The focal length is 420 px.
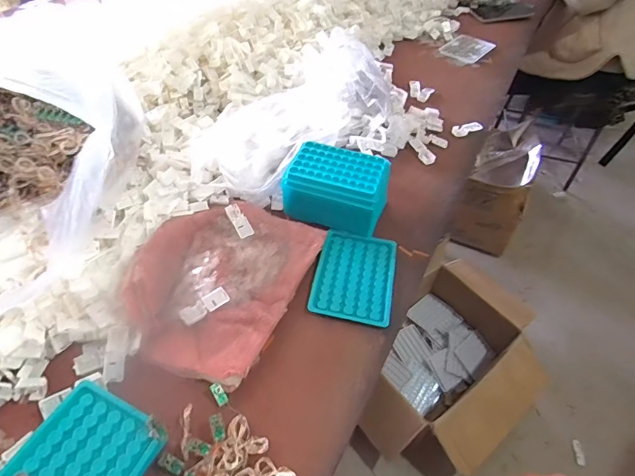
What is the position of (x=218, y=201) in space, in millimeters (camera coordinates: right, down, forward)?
(-143, -54, 592)

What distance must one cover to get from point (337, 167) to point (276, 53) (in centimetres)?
40.2

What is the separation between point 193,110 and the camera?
74.5 cm

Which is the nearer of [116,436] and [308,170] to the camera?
[116,436]

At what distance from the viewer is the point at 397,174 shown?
659mm

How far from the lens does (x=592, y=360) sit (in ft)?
4.413

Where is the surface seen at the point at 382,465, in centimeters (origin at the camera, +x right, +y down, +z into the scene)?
(16.1, 56.6, 107.3)

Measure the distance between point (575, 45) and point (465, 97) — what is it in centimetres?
70.5

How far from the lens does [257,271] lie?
20.33 inches

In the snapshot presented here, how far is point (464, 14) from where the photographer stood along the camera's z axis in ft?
3.718

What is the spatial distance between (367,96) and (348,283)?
0.336 m

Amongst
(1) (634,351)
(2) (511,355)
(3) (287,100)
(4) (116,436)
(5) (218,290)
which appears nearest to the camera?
(4) (116,436)

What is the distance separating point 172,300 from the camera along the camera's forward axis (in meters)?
0.487

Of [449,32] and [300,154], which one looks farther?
[449,32]

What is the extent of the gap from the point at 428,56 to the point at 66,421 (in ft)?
3.211

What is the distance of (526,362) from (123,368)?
104.5 cm

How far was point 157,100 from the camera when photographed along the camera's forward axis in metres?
0.696

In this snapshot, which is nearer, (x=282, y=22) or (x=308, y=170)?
(x=308, y=170)

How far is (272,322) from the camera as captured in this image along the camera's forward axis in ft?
1.543

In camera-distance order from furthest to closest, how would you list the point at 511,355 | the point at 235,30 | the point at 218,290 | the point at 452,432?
the point at 511,355
the point at 452,432
the point at 235,30
the point at 218,290

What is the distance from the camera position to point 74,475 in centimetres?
34.6

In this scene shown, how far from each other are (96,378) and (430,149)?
584 mm

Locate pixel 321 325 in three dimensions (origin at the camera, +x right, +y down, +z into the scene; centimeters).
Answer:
(0.4, 9.9, 48.4)
